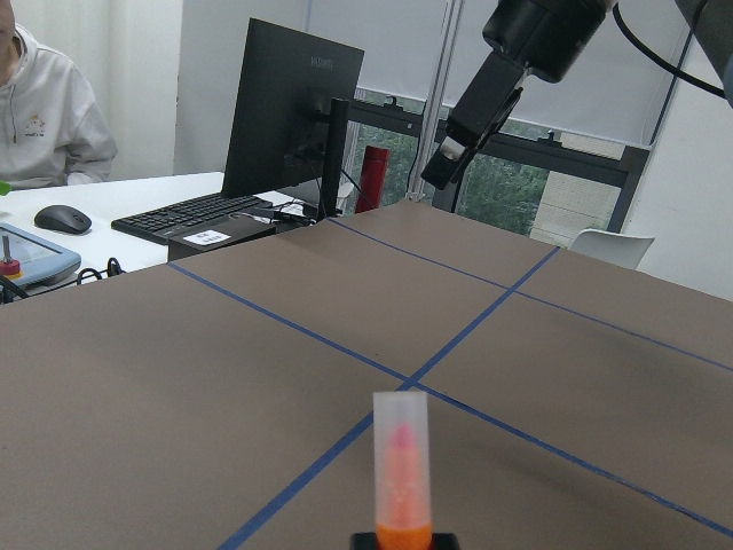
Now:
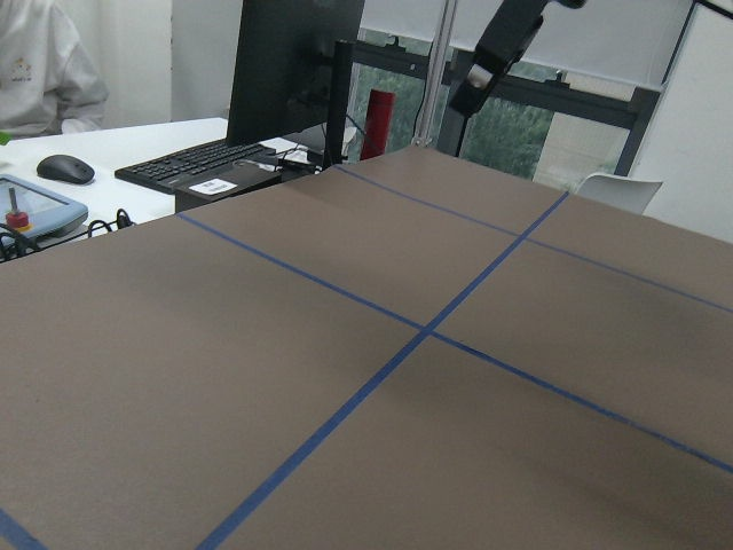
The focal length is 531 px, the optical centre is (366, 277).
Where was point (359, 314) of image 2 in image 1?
[342, 364]
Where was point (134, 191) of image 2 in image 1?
[128, 241]
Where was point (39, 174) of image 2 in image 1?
[36, 224]
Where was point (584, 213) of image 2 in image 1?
[575, 267]
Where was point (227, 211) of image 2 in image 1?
[218, 260]
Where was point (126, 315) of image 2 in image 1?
[105, 362]
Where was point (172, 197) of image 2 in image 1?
[165, 247]
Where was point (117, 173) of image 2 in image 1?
[114, 224]
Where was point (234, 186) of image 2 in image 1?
[227, 237]
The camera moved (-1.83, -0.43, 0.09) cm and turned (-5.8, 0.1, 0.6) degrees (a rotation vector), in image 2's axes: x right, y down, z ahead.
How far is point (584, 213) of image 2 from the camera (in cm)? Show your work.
Match in image 1: (575, 267)
Lens distortion: small
Without the rotation = (575, 267) rotated by (5.8, -0.1, -0.6) degrees = (575, 211)
Disparity in x = 575 − 584 = -9 px, too small to triangulate
Depth by eye ≈ 109.5 cm
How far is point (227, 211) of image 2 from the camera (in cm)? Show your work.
Match in image 1: (218, 260)
Lens distortion: small
Without the rotation = (218, 260) rotated by (5.8, -0.1, -0.6) degrees = (215, 207)
Disparity in x = 215 − 227 = -12 px
Pixels from centre = 215 − 366 = -151 px
Depth = (focal length × move right − pixels from centre × move ahead) / disparity = (531 × (-1.83) − (-151) × 0.09) / (-12) = (-971.73 − (-13.59)) / (-12) = -958.14 / (-12) = 79.8 cm
